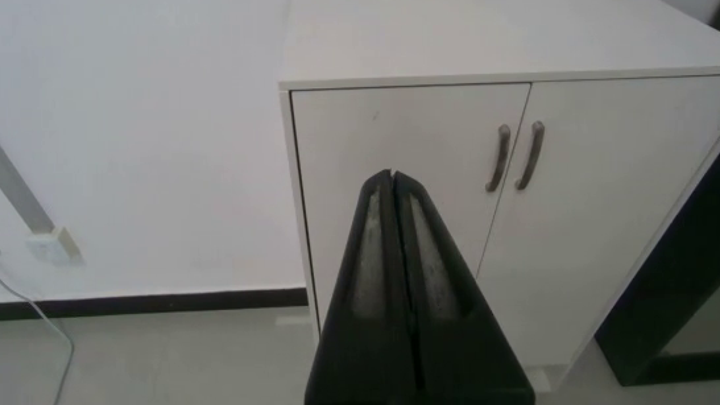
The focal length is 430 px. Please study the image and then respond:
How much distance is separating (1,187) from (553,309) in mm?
937

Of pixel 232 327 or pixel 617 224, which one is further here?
pixel 232 327

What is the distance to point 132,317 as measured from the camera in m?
1.017

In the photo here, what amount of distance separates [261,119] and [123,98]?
8.25 inches

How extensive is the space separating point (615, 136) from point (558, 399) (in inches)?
26.35

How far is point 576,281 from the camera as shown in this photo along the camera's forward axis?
2.072 feet

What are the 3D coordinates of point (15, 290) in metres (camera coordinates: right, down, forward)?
(-0.752, 0.193, 0.943)

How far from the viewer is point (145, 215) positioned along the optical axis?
0.829m

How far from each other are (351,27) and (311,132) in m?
0.151

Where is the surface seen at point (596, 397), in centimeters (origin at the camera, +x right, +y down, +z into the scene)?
(49.3, 40.7, 90.7)

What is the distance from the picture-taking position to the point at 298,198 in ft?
1.528

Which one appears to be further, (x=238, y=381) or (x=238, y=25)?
(x=238, y=381)

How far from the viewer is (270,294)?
100.8 centimetres

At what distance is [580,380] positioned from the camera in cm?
93.0

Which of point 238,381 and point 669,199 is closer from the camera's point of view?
point 669,199

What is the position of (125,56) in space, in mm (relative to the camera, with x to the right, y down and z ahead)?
(-337, -211, 625)

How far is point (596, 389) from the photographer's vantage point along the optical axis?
91.8 cm

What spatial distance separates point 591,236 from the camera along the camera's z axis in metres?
0.564

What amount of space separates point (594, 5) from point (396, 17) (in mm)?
255

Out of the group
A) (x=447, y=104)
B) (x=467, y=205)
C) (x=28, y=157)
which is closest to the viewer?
(x=447, y=104)

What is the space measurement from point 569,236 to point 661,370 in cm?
55.7

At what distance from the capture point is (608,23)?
49.7cm

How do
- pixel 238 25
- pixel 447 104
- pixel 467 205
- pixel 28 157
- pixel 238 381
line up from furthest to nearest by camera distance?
pixel 238 381 > pixel 28 157 > pixel 238 25 > pixel 467 205 > pixel 447 104
